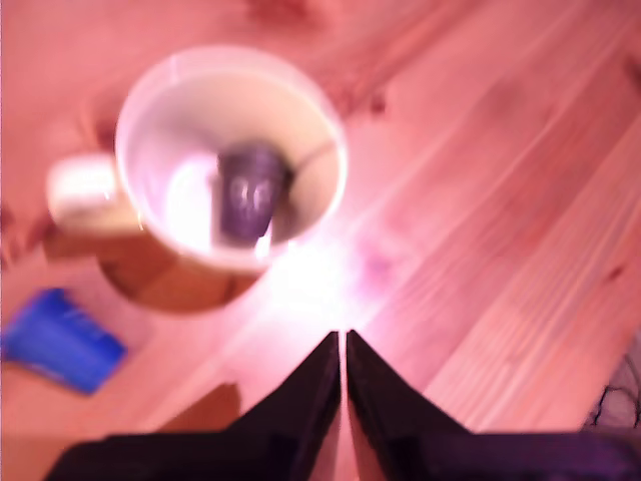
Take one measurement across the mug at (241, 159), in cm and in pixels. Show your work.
Real size ≈ 8.2 cm
Endpoints: (116, 128), (344, 186)
Apparent size = √((344 − 116)² + (186 − 128)²) = 235 px
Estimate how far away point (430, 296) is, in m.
0.26
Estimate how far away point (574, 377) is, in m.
0.27
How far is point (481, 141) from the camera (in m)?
0.30
